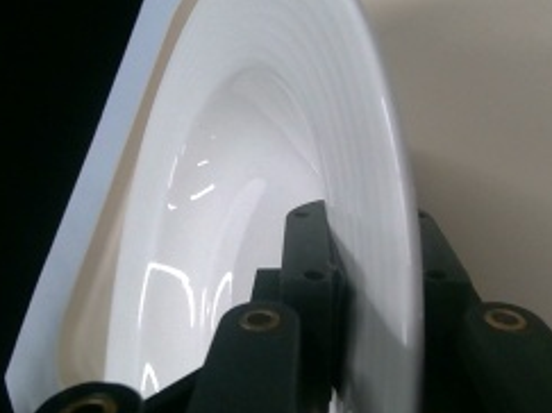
depth of the surface at x=57, y=175 (cm): 54.2
sensor-to-surface at x=23, y=112 distance (cm): 53.1
less depth (the surface at x=264, y=239 vs the surface at x=151, y=209): surface at x=264, y=239
the surface at x=194, y=189 z-depth (cm): 19.9
